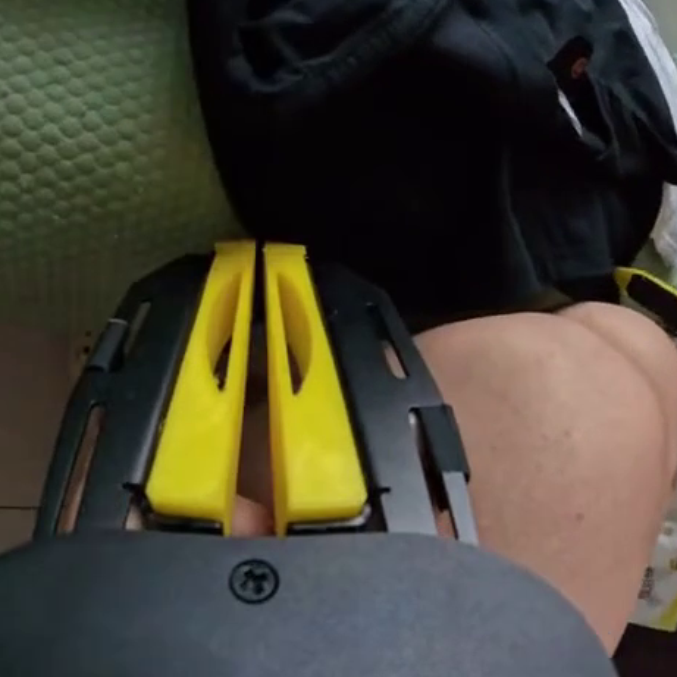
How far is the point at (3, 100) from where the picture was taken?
approx. 11.0 cm
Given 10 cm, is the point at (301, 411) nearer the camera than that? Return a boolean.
true
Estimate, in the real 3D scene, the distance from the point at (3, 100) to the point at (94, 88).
approx. 4.0 cm
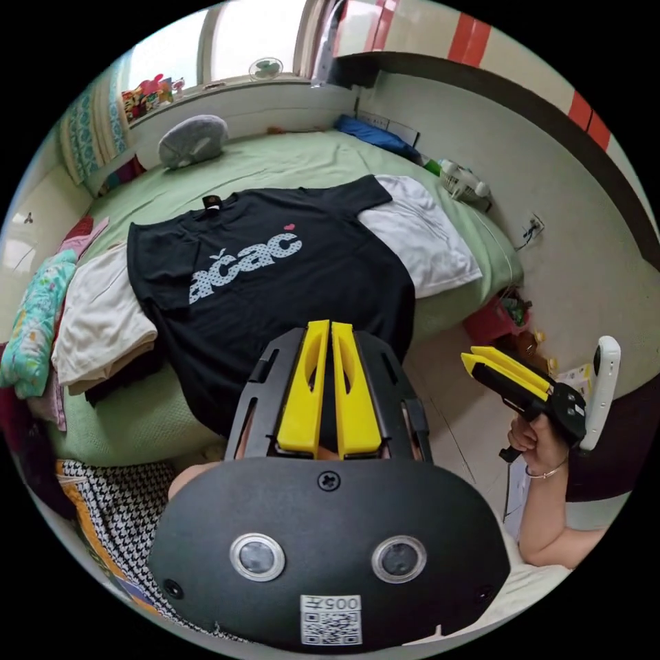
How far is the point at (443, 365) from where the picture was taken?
approx. 116.7 cm
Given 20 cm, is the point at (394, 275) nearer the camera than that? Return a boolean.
false
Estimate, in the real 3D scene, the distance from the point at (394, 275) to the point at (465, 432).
approx. 121.3 cm
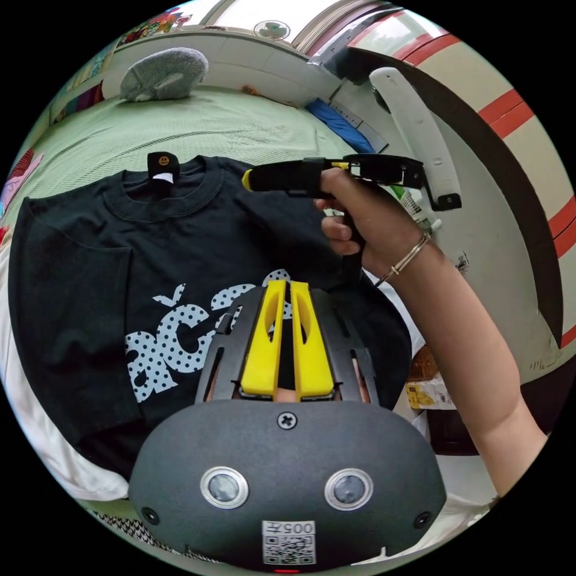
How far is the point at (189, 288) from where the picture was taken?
approx. 23.4 cm
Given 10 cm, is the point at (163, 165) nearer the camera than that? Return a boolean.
false
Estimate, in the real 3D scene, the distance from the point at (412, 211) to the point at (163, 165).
approx. 125.1 cm
